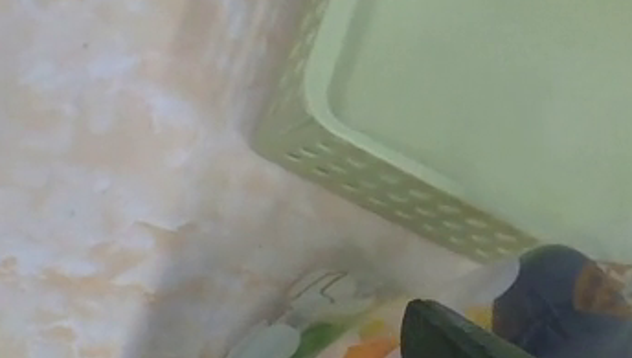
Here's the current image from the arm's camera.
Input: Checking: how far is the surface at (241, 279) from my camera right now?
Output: approx. 0.351 m
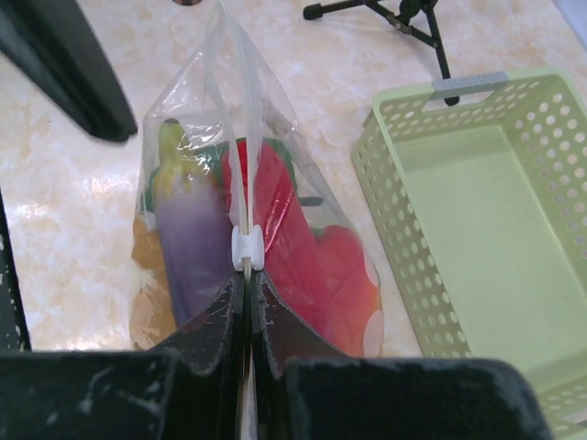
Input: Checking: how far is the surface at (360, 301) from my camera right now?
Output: approx. 0.193 m
